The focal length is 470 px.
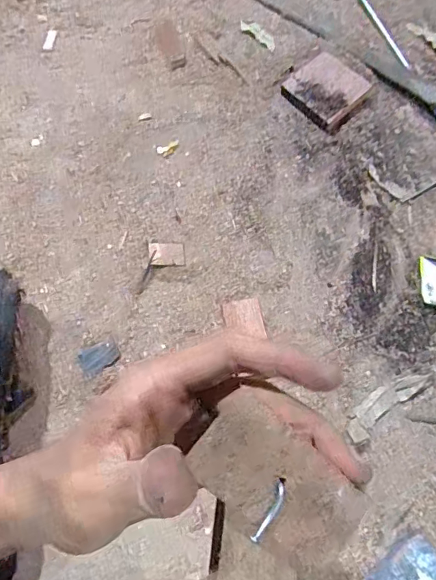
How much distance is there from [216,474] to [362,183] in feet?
1.461

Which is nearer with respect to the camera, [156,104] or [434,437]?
[434,437]

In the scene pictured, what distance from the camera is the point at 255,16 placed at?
0.615m

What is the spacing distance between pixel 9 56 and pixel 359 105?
0.465 meters

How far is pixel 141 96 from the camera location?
0.575 metres

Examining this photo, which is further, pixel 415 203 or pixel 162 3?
pixel 162 3

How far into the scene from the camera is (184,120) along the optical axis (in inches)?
22.07

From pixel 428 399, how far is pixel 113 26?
61.0 cm

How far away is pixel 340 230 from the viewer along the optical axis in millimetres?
508

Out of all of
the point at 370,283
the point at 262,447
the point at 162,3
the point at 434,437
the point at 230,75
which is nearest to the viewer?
the point at 262,447

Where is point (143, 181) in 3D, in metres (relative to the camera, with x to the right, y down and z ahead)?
(-0.084, -0.122, 0.524)

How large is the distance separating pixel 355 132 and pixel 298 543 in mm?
492

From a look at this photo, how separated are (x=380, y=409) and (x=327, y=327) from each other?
91mm

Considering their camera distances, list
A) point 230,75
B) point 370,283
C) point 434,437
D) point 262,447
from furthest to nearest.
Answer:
point 230,75 > point 370,283 > point 434,437 > point 262,447

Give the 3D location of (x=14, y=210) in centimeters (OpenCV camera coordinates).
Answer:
(-22.0, -8.6, 50.4)

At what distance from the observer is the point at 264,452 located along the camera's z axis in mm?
165

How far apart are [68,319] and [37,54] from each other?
0.392 metres

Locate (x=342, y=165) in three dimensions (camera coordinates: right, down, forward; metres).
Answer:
(0.144, -0.144, 0.539)

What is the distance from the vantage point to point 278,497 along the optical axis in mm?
168

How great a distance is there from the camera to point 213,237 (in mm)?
498

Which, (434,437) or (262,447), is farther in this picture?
(434,437)

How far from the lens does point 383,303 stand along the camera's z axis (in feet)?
1.550

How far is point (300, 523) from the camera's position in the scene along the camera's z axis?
173 millimetres
